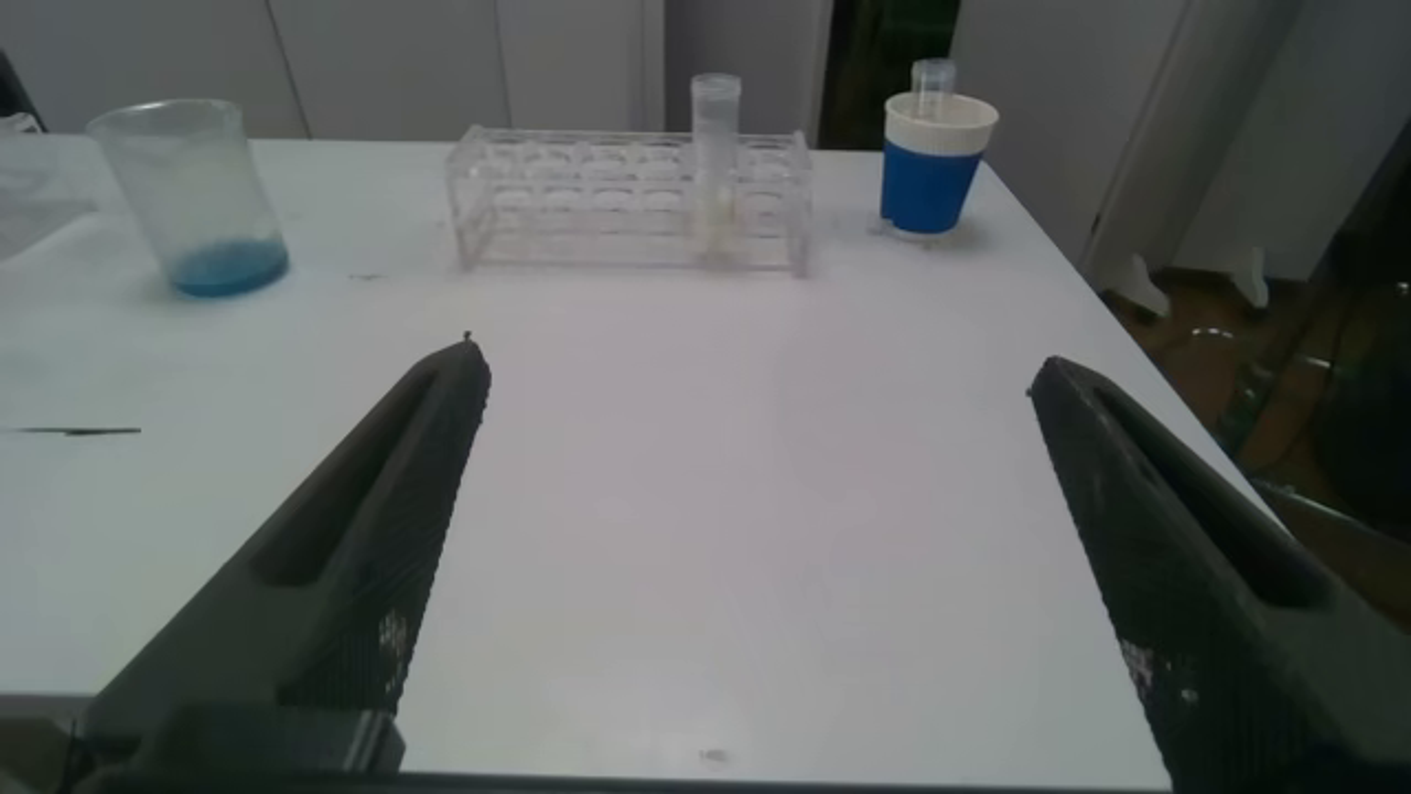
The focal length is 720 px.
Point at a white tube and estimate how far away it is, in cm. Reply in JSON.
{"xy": [715, 164], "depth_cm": 47.1}
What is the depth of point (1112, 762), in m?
0.244
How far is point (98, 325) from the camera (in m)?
0.436
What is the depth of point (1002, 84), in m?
1.464
